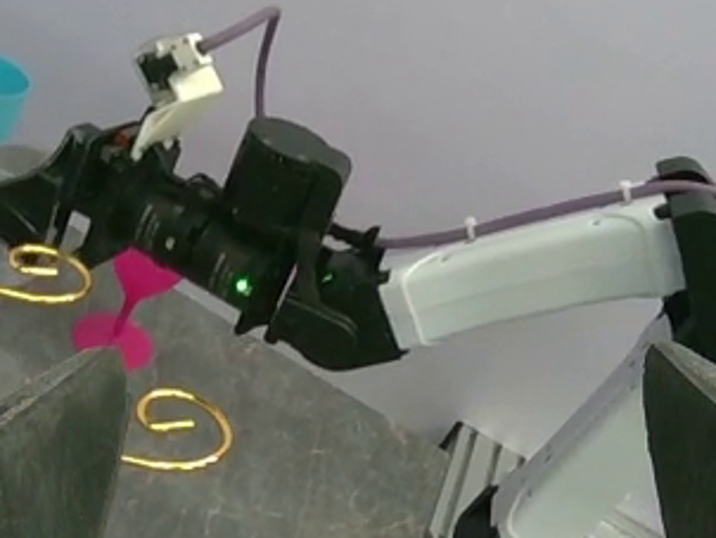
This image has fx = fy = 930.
The surface at [179, 148] and the surface at [321, 515]: which of them is farther from the lens?
Options: the surface at [321, 515] | the surface at [179, 148]
the surface at [321, 515]
The surface at [596, 380] and the surface at [240, 164]: which of them is farther from the lens?
Options: the surface at [240, 164] | the surface at [596, 380]
the surface at [596, 380]
The surface at [143, 22] and the surface at [96, 186]: which of them is farther from the lens?
Options: the surface at [143, 22] | the surface at [96, 186]
the surface at [143, 22]
Not the pixel distance, the real one: how far is the surface at [179, 148] from the surface at [321, 515]?
Options: 0.21 m | 0.36 m
0.36 m
The surface at [394, 190] is how far from the camera?
Options: 0.58 m | 0.92 m | 2.35 m | 1.47 m
0.92 m
How far does the surface at [96, 186] sit from the surface at [240, 164]?
Options: 0.10 m | 0.41 m | 0.86 m | 0.20 m
0.10 m
